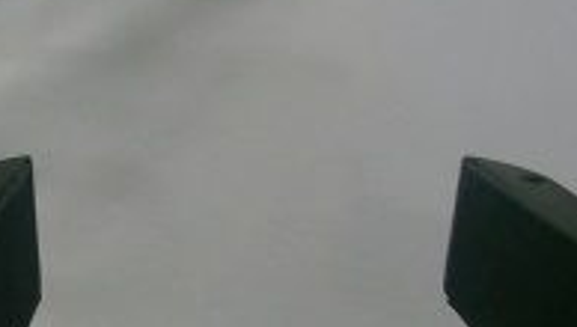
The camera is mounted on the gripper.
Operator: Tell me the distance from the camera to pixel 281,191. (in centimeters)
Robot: In this image, the depth of pixel 281,191 is roughly 19.3 centimeters.
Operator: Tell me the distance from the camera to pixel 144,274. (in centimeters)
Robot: In this image, the depth of pixel 144,274 is roughly 17.8 centimeters.
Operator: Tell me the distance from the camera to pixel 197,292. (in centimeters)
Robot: In this image, the depth of pixel 197,292 is roughly 17.6 centimeters.
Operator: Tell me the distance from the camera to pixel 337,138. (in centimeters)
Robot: In this image, the depth of pixel 337,138 is roughly 20.3 centimeters.
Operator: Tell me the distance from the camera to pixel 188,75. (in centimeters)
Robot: In this image, the depth of pixel 188,75 is roughly 21.5 centimeters.
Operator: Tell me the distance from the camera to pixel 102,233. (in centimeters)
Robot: In this image, the depth of pixel 102,233 is roughly 18.4 centimeters.
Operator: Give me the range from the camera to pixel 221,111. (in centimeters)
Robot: The distance from the camera to pixel 221,111 comes out to 20.8 centimeters.
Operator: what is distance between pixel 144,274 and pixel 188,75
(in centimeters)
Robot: Taking depth into account, pixel 144,274 and pixel 188,75 are 7.2 centimeters apart.
